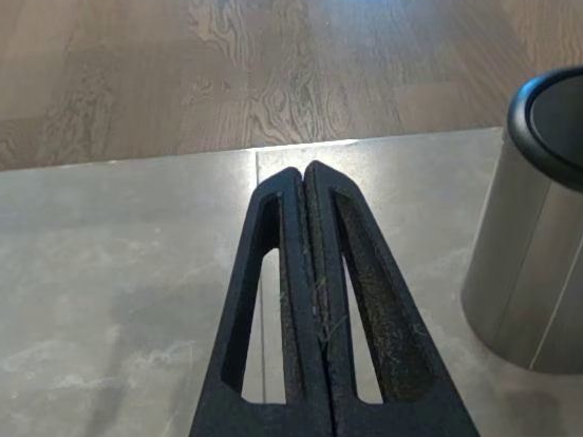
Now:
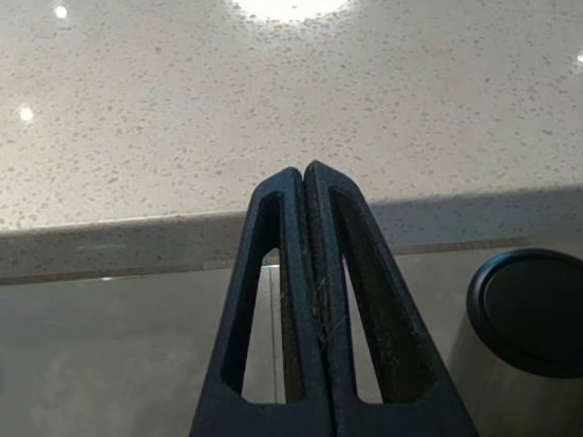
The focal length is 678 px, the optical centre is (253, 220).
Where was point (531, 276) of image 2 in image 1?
out of view
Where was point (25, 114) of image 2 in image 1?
out of view
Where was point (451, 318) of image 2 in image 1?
[476, 198]
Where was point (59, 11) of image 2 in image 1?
out of view
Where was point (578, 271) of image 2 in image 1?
out of view
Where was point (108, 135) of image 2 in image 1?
out of view
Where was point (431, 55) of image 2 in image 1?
out of view
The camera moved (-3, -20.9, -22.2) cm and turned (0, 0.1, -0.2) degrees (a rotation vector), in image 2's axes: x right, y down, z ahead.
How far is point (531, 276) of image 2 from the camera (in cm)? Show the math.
Same point in image 1: out of view, so can't triangulate
Depth ≈ 92.3 cm
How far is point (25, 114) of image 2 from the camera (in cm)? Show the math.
Same point in image 1: out of view, so can't triangulate
Depth ≈ 40.7 cm
